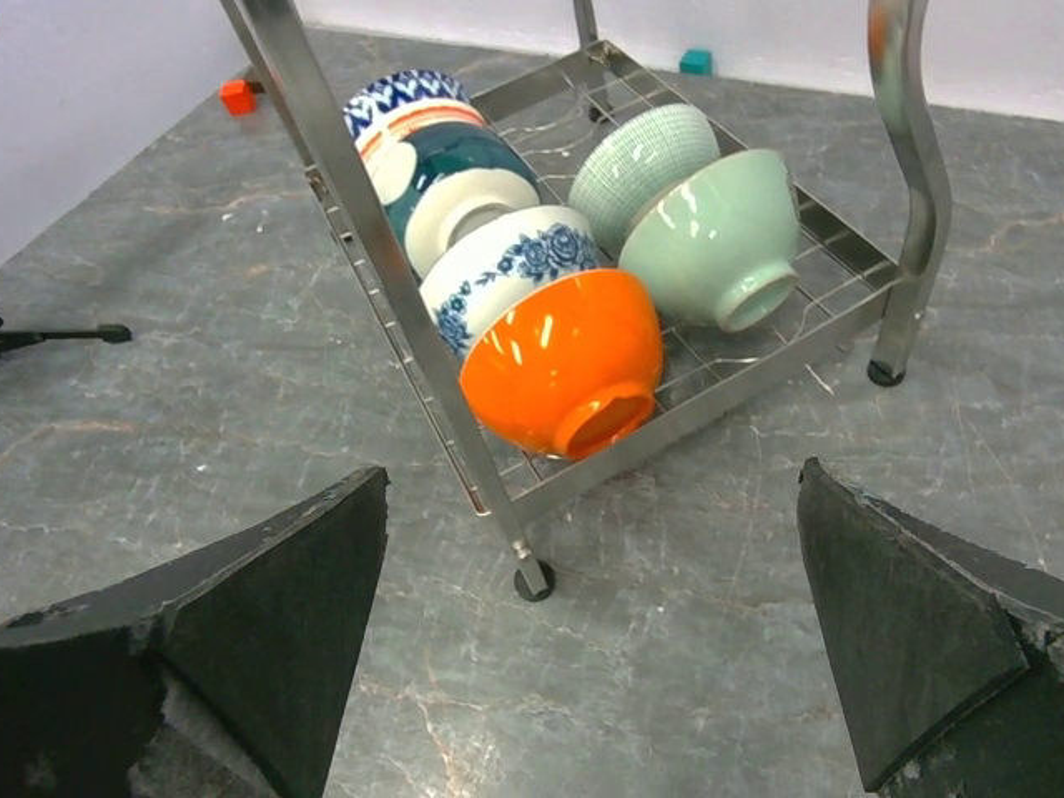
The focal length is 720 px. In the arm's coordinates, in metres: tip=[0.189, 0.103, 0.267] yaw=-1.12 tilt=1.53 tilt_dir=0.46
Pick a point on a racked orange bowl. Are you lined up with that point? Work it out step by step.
Racked orange bowl: at (559, 374)
Going straight down, the gripper lands at: (669, 747)
Error right in the picture ≈ -0.037 m
Error up in the picture ≈ 0.140 m
Picture right, in the arm's axes = (cos(yaw), sin(yaw)) = (cos(-1.12), sin(-1.12)) = (0.436, -0.900)
Picture up, in the arm's axes = (-sin(yaw), cos(yaw)) = (0.900, 0.436)
Move = error right * picture right + error up * picture up = -0.037 * (0.436, -0.900) + 0.140 * (0.900, 0.436) = (0.110, 0.094) m
Target = tip + move = (0.189, 0.103) + (0.110, 0.094) = (0.299, 0.197) m
Length of the move = sqrt(0.110^2 + 0.094^2) = 0.145 m
Lined up (within 0.02 m)? 0.145 >= 0.02, so no
